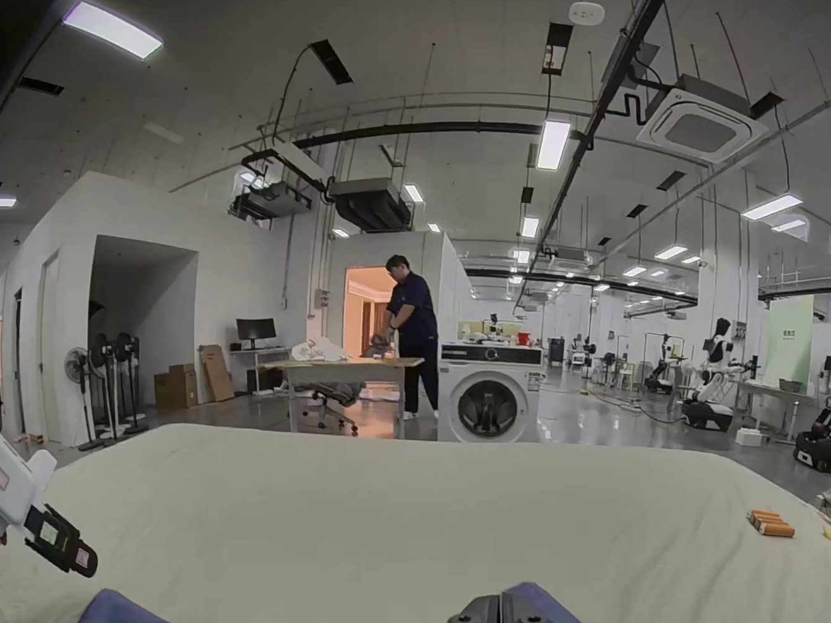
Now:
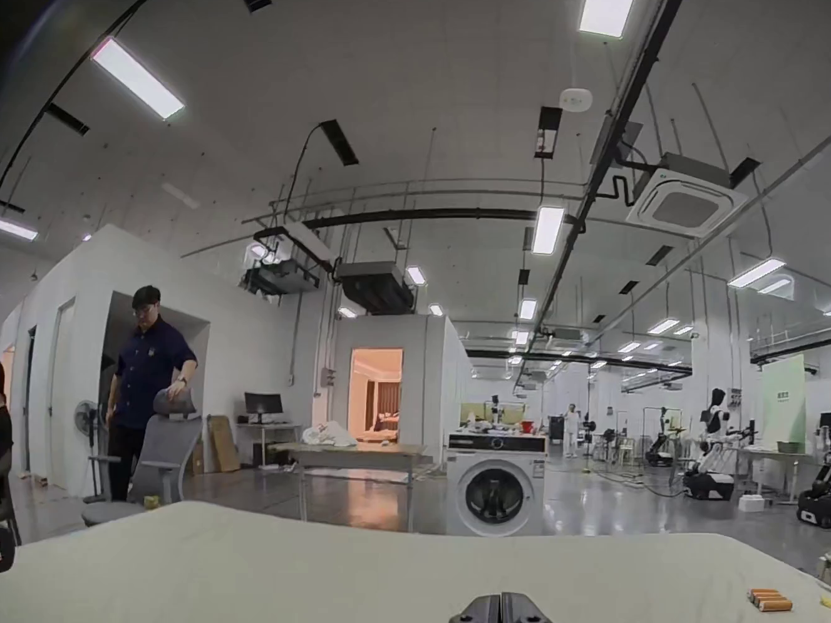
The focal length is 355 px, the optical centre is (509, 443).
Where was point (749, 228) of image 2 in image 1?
[767, 162]
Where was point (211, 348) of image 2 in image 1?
[200, 278]
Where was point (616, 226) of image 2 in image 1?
[626, 147]
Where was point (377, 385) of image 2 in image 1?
[374, 305]
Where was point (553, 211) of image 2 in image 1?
[560, 126]
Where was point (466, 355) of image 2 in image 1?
[465, 275]
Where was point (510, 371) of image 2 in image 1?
[510, 291]
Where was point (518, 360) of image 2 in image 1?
[519, 280]
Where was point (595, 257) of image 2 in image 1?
[603, 177]
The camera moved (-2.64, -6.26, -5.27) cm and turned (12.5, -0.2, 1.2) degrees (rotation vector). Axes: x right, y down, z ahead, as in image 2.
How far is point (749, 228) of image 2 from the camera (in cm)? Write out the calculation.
Match in image 1: (767, 162)
Lens distortion: too large to triangulate
Depth by eye: about 520.4 cm
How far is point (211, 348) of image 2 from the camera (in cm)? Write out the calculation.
Match in image 1: (200, 278)
Lens distortion: too large to triangulate
Depth by eye: about 404.0 cm
